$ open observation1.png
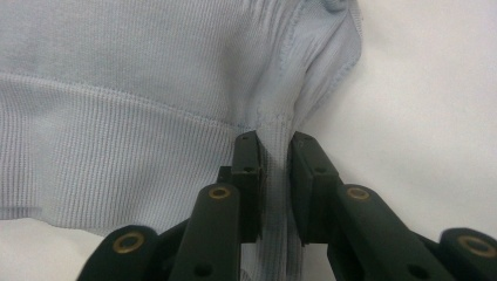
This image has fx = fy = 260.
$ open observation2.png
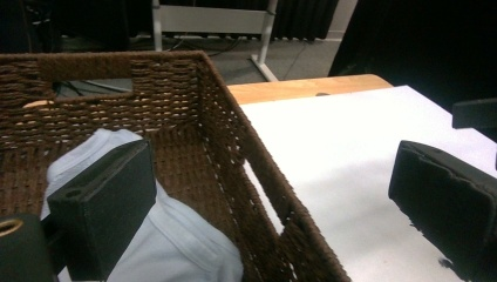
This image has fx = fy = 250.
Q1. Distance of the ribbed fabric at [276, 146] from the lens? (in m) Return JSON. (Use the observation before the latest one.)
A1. {"result_m": 0.092}

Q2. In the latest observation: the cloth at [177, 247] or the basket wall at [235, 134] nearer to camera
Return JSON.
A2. {"result": "cloth"}

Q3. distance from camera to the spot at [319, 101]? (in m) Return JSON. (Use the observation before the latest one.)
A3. {"result_m": 0.119}

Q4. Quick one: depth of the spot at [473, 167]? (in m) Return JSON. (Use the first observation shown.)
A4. {"result_m": 0.127}

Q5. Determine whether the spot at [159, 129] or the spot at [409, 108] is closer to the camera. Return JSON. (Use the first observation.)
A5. {"result": "spot at [159, 129]"}

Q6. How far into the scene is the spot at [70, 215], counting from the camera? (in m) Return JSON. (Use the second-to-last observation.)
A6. {"result_m": 0.097}

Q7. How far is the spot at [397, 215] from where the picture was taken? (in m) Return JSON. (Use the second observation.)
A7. {"result_m": 0.331}

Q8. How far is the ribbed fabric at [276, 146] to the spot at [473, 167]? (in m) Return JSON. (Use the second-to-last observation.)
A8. {"result_m": 0.109}

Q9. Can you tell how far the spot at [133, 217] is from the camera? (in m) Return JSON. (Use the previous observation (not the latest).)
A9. {"result_m": 0.101}

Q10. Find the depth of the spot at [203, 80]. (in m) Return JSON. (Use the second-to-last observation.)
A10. {"result_m": 0.109}

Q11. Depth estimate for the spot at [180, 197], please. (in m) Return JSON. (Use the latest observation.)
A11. {"result_m": 0.288}

